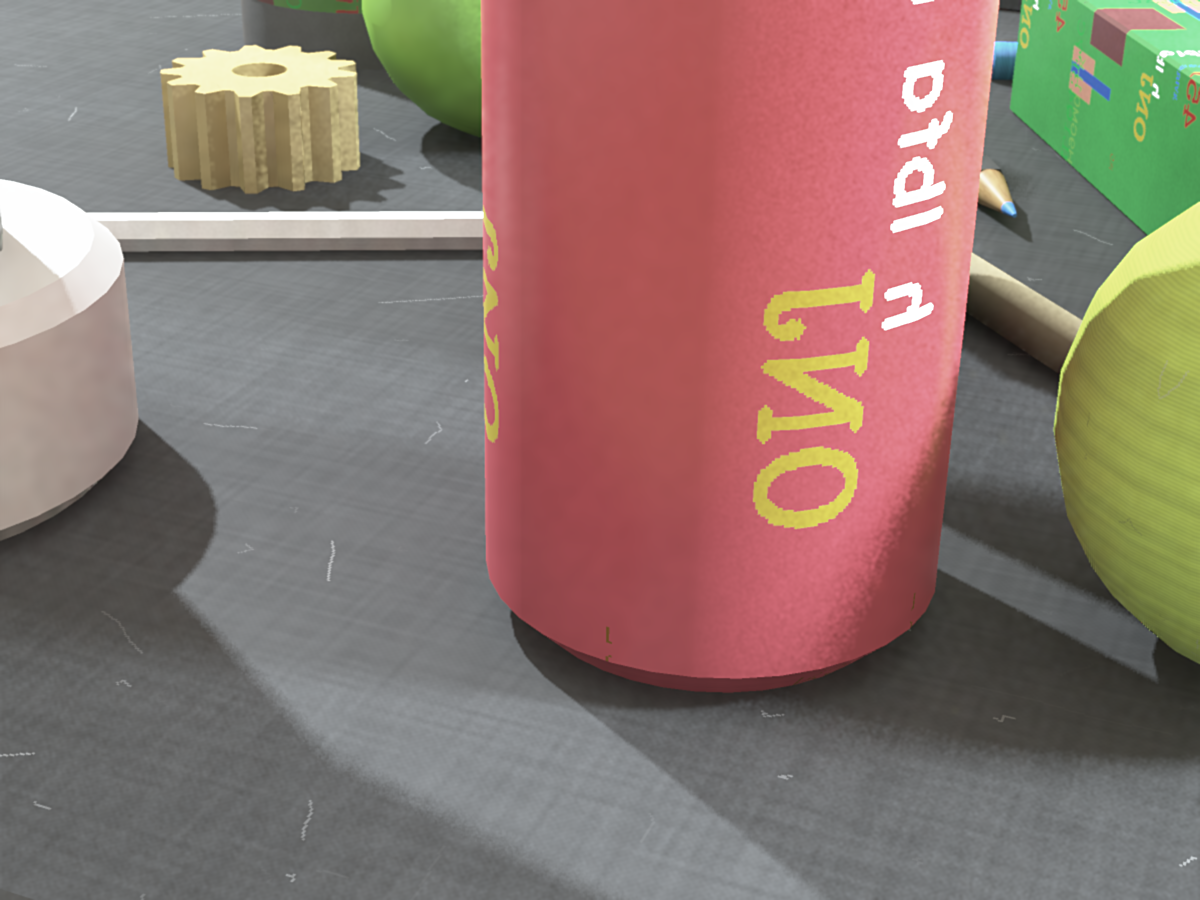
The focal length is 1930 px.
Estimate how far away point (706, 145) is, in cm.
20.9
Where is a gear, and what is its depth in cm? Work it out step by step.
Pixel: (261, 118)
Edges: (165, 126), (357, 112)
Size in the image = √((357 - 165)² + (126 - 112)²) = 193 px
Physical size ≈ 4.2 cm
Distance = focal length × physical size / size in the image = 1930 × 4.2 / 193 = 42.0 cm
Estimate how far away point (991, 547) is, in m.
0.283
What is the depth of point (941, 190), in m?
0.222
